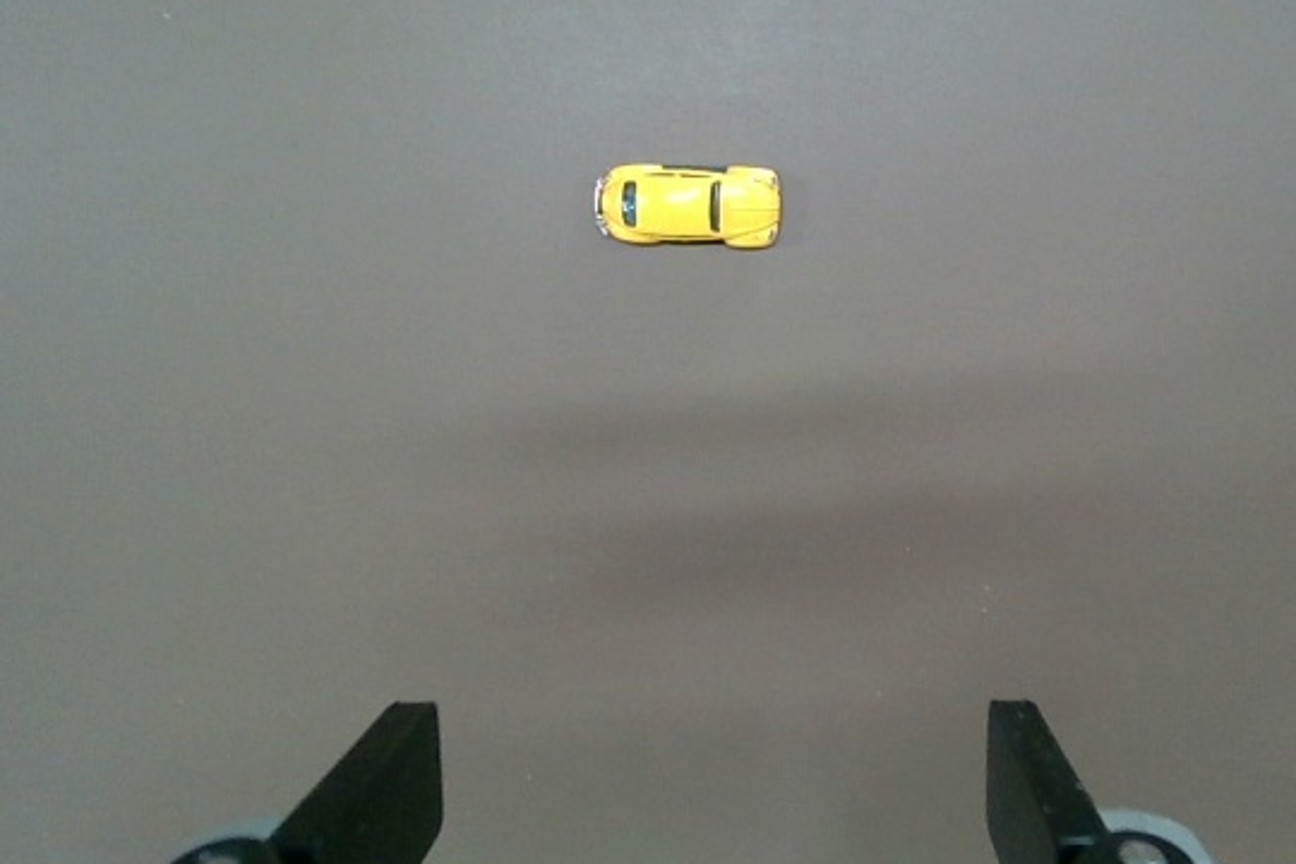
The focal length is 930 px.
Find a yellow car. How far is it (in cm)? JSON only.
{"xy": [649, 200], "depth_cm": 54.0}
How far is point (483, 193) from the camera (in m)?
0.564
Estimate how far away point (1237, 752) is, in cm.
64.6
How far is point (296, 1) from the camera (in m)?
0.539
